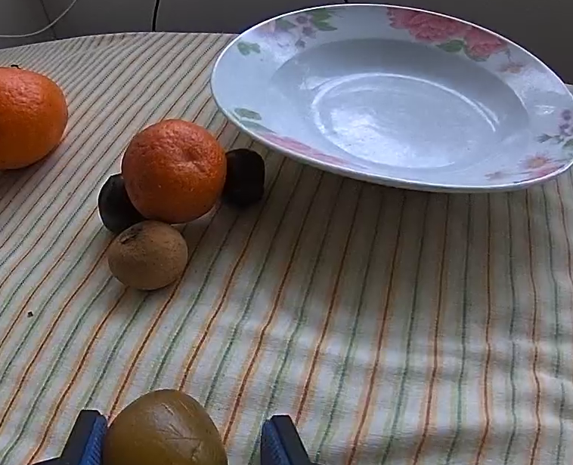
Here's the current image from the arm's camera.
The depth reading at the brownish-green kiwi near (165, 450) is 94 millimetres.
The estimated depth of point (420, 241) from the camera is 174 millimetres.
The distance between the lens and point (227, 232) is 181 millimetres.
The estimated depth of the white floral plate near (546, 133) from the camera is 186 millimetres.
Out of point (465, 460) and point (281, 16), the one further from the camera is point (281, 16).
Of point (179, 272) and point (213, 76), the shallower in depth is point (179, 272).
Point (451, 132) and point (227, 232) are 121 millimetres apart.
